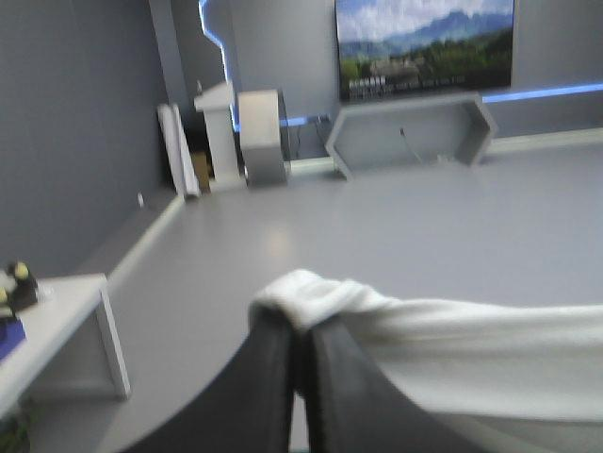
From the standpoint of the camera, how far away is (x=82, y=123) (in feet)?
13.218

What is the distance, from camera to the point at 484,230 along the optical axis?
12.235 feet

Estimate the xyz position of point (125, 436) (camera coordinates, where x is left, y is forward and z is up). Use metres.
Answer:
(0.783, 2.147, -1.063)

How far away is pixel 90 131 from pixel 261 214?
72.42 inches

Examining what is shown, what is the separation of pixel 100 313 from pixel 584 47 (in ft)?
19.035

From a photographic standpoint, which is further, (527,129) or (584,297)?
(527,129)

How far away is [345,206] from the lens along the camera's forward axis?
4.852 m

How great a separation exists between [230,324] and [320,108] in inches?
157.60

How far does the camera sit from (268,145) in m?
6.311

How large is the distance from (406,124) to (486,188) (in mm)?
1600

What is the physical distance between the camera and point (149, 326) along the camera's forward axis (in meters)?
3.070

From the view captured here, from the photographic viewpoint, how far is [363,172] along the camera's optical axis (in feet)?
19.784

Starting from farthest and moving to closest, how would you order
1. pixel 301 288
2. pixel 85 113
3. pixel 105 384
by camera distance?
pixel 85 113, pixel 105 384, pixel 301 288

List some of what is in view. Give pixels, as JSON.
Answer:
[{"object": "T-shirt", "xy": [452, 354]}]

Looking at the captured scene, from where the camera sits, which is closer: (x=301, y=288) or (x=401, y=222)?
(x=301, y=288)

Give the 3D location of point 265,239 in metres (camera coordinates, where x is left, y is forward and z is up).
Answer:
(0.300, 4.307, -0.333)

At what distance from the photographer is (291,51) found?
6118 millimetres

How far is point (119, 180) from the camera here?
4829mm
